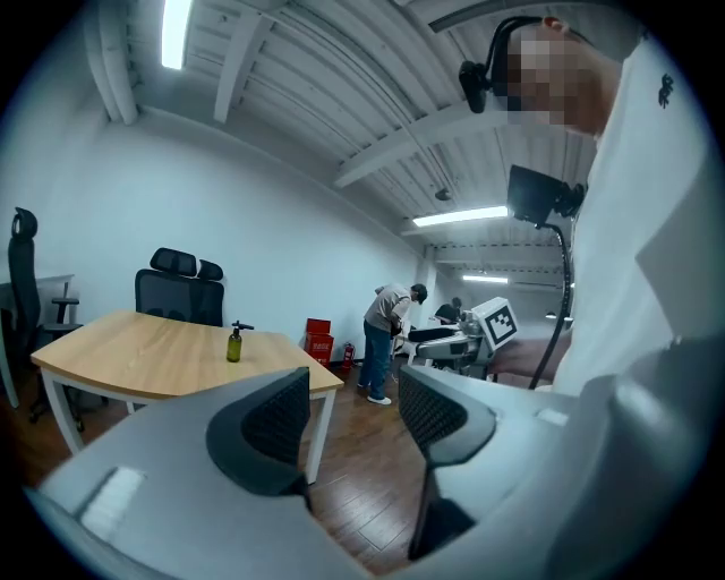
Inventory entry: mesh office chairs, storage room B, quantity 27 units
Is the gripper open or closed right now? Open
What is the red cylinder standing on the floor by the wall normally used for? Putting out fires
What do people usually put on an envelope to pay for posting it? A postage stamp
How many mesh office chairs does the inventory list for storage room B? The inventory lists 27 units.
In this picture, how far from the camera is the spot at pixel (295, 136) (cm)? Approx. 138 centimetres
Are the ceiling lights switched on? Yes, they are.
